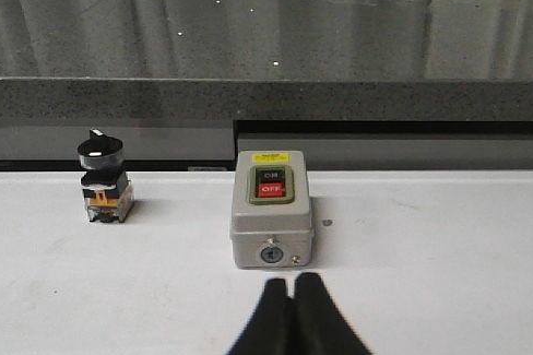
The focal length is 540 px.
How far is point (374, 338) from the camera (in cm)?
34.0
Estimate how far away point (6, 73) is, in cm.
49.2
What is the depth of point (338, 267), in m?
0.402
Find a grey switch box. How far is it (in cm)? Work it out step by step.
Pixel: (271, 209)
Opposite edges: (232, 209), (310, 209)
Span in pixels = 310 - 232 = 78 px
True span ≈ 5.6 cm
Depth = focal length * true span / span in pixels = 540 * 5.6 / 78 = 38.8 cm
